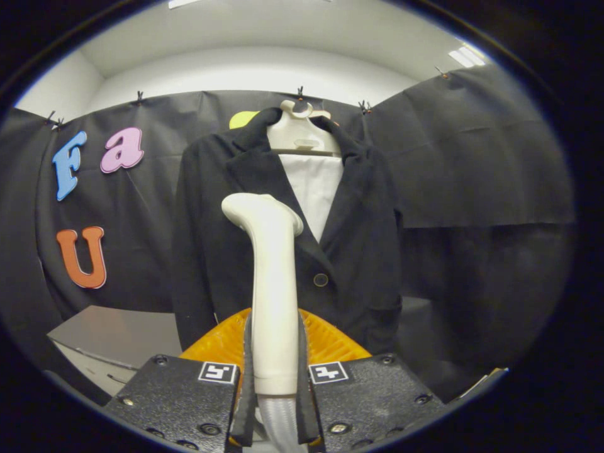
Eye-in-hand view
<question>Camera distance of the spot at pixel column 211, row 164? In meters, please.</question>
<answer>0.269</answer>
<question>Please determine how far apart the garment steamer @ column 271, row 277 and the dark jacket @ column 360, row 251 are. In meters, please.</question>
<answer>0.235</answer>
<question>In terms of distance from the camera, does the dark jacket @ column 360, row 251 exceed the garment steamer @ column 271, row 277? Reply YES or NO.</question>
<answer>YES</answer>
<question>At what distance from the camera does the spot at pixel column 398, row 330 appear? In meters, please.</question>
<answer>0.882</answer>
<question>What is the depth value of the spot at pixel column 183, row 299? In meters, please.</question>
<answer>0.226</answer>
